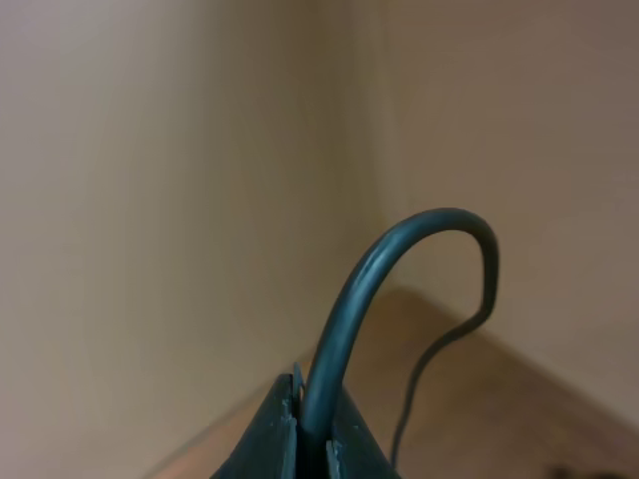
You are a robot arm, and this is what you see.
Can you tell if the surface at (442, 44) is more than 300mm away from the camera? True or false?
True.
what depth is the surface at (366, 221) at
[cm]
65cm.
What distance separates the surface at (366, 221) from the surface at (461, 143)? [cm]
20cm.
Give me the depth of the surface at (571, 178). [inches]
16in.
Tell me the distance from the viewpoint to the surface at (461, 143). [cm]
50cm.
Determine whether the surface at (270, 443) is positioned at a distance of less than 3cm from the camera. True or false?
False.
